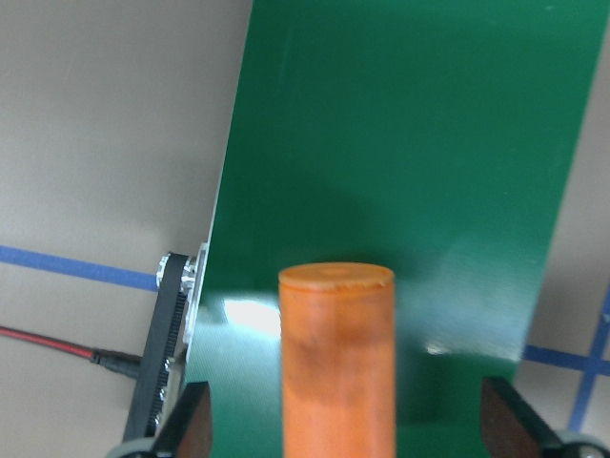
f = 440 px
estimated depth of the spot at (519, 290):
0.206 m.
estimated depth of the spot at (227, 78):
0.267 m.
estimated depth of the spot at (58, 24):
0.261 m.
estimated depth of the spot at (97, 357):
0.276 m.
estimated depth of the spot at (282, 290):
0.184 m.
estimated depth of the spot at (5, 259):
0.275 m.
